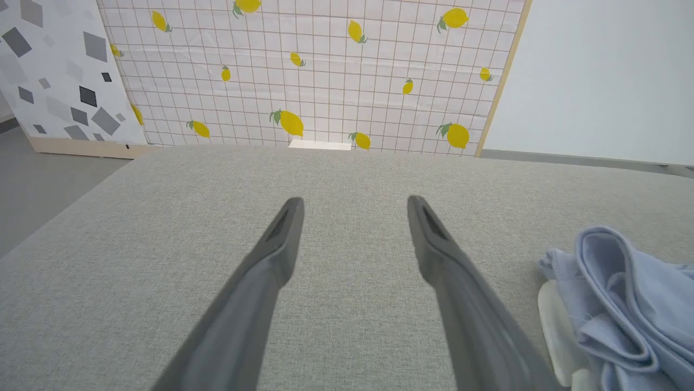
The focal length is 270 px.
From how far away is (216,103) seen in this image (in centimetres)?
90.1

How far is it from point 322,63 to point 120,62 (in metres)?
0.669

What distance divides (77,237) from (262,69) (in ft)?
2.325

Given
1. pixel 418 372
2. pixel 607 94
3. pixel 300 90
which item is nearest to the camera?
pixel 418 372

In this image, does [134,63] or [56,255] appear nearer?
[56,255]

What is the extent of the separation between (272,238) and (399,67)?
0.841 m

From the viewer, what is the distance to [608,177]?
41.9 cm

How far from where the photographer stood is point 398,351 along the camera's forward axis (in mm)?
184

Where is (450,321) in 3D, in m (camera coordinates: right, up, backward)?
(0.027, -0.035, -0.068)

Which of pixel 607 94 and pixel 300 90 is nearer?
pixel 300 90

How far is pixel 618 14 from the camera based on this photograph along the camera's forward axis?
0.838m

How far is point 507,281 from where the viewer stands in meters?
0.230

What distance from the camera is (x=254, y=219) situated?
0.285m

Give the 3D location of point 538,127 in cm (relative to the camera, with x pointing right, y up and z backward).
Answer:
(80.7, 24.4, -108.1)

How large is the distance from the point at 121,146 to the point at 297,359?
48.62 inches

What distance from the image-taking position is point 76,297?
20.8 centimetres

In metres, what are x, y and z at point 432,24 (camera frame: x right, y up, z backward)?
(0.246, 0.460, -0.741)

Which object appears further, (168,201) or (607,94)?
(607,94)

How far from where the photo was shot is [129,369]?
16.9 centimetres

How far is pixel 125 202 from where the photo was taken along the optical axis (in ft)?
1.029

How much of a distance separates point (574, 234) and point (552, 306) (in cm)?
11.9

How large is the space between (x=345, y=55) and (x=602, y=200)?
0.709 meters

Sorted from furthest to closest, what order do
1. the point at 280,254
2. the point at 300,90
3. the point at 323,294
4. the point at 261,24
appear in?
the point at 300,90
the point at 261,24
the point at 323,294
the point at 280,254
